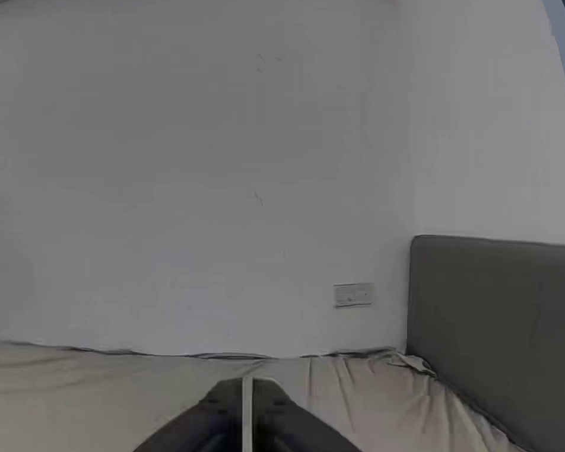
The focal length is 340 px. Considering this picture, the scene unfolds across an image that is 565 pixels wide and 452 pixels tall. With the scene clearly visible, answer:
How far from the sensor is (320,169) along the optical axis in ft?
4.465

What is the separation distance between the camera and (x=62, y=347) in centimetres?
123.0

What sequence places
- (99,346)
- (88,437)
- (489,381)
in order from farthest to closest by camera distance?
(99,346) > (489,381) > (88,437)

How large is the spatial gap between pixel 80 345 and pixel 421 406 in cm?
137.5

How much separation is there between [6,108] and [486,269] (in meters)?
2.042

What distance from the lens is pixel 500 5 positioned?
2.430ft

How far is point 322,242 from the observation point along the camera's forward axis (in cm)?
136.4

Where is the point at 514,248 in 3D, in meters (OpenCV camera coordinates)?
(0.606, 0.050, 0.753)

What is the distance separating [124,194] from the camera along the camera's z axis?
4.168 feet

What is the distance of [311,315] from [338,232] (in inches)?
14.14

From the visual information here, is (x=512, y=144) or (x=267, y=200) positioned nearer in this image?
(x=512, y=144)

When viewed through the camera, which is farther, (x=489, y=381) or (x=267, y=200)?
(x=267, y=200)

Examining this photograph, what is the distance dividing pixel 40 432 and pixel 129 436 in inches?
10.20

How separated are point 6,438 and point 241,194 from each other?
1.162 meters

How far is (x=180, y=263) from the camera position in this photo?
1.299 meters

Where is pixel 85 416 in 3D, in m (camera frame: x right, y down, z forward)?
(-0.559, 0.550, 0.758)

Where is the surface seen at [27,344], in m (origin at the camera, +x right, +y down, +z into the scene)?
(-1.167, 0.542, 1.185)

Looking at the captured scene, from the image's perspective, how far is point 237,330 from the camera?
4.355 feet

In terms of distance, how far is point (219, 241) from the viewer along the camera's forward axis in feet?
4.323

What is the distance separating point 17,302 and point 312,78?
65.83 inches

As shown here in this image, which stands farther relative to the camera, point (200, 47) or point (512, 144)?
point (200, 47)

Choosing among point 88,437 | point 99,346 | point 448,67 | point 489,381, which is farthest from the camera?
point 99,346

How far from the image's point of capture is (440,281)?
1.125 metres
